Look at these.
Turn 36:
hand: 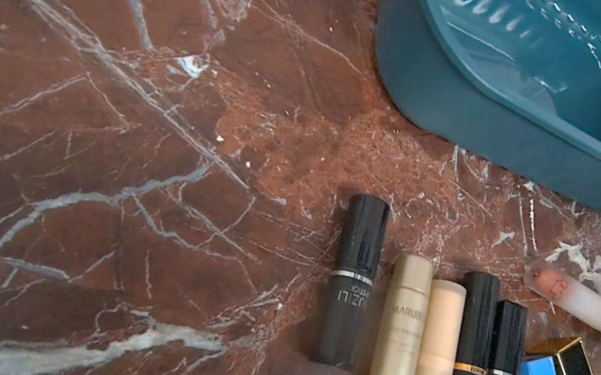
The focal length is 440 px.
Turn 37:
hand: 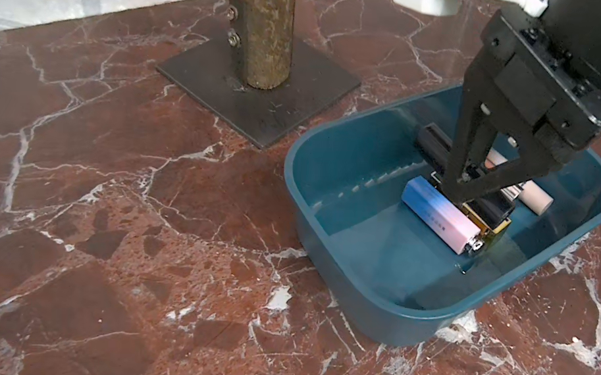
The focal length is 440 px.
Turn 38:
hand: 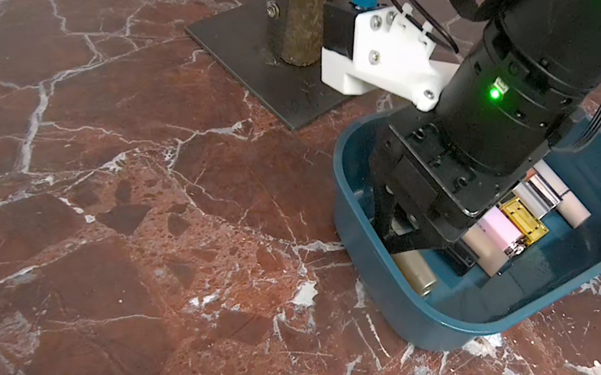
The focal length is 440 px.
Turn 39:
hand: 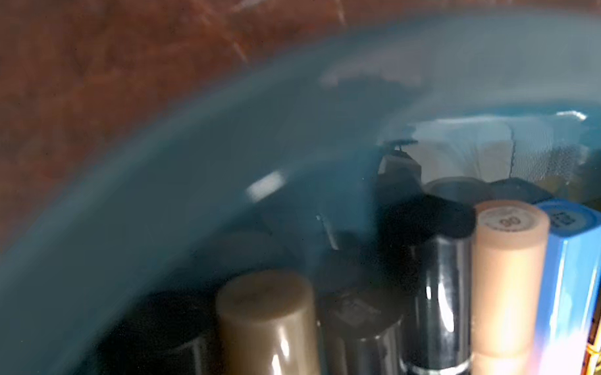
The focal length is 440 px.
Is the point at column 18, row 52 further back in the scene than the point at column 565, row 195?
no
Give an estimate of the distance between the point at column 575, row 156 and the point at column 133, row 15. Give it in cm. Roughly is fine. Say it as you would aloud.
eleven centimetres
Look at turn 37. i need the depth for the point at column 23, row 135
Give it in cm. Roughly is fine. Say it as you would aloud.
forty-one centimetres
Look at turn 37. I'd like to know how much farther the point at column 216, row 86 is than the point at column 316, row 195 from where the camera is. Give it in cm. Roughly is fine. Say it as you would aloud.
ten centimetres
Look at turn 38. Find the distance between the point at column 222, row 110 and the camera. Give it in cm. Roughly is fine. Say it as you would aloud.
forty centimetres
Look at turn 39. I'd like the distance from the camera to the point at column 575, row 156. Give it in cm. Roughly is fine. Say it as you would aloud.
twelve centimetres
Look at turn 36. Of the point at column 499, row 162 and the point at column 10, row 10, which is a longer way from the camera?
the point at column 499, row 162
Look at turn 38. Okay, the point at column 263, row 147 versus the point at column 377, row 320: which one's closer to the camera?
the point at column 377, row 320
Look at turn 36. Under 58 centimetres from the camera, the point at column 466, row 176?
yes
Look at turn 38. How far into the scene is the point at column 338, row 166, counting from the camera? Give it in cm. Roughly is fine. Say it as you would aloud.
twenty-nine centimetres
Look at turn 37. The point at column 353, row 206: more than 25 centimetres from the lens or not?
yes
